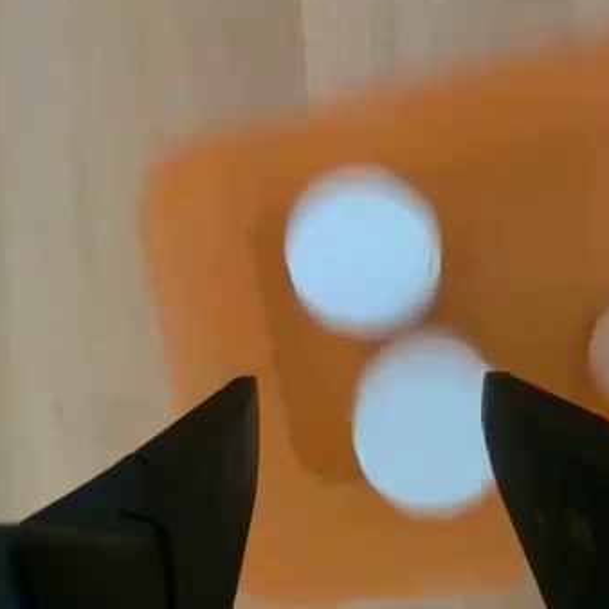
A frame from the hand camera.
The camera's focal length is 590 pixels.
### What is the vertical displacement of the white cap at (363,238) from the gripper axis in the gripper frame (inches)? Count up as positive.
0.8

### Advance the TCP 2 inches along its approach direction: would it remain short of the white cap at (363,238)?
No

